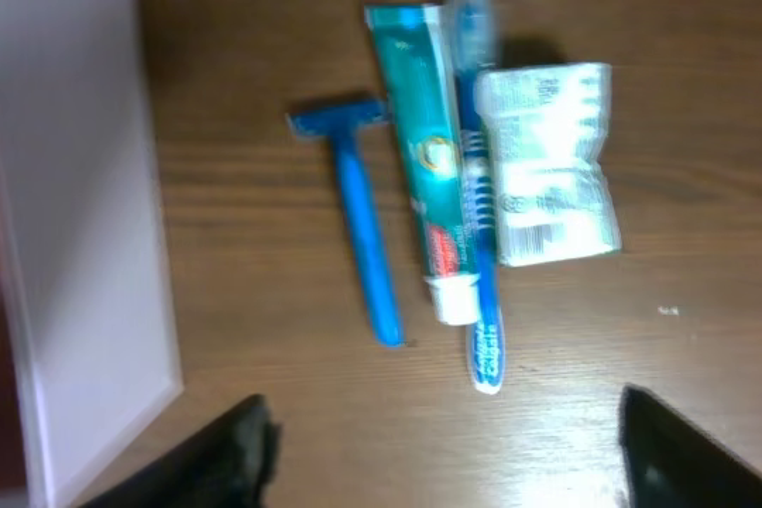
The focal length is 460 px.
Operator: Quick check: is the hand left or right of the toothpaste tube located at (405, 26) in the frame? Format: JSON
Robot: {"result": "right"}
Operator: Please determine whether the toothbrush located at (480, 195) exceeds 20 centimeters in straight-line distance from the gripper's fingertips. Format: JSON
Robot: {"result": false}
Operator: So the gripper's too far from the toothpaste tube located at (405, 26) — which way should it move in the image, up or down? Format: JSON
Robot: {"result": "up"}
